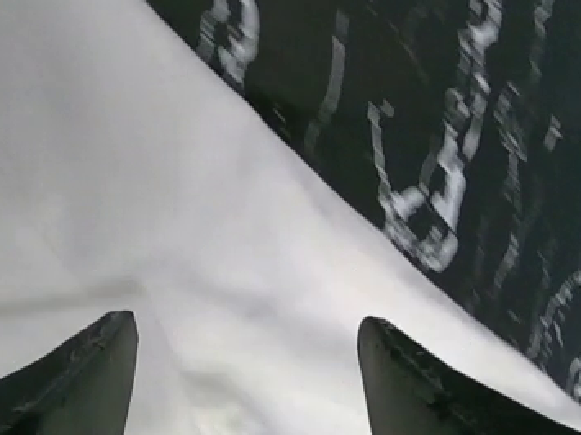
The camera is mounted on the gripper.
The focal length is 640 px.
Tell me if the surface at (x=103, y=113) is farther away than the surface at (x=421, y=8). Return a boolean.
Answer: false
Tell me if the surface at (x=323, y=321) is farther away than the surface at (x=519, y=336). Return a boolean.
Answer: false
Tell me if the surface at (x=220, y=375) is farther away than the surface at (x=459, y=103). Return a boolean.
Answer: false
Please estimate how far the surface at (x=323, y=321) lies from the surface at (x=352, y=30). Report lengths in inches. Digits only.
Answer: 4.5
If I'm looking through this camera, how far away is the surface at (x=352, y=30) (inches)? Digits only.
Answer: 9.6
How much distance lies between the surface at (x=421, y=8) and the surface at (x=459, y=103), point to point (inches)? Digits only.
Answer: 1.9
